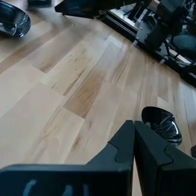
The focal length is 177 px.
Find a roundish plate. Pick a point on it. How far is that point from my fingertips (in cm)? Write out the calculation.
Where the fingertips would meet: pixel (136, 130), depth: about 11.0 cm
Roundish plate: pixel (163, 124), depth: about 34.7 cm
Ahead = object depth - fingertip depth = 34.7 - 11.0 = 23.7 cm
Right of the fingertips: about 7.4 cm
Down from the fingertips: about 3.0 cm
Straight-line distance = sqrt(ahead^2 + right^2 + down^2) = sqrt(23.7^2 + 7.4^2 + 3.0^2) = 25.0 cm
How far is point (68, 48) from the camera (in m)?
0.366
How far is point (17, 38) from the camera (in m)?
0.304
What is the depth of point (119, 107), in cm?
33.3
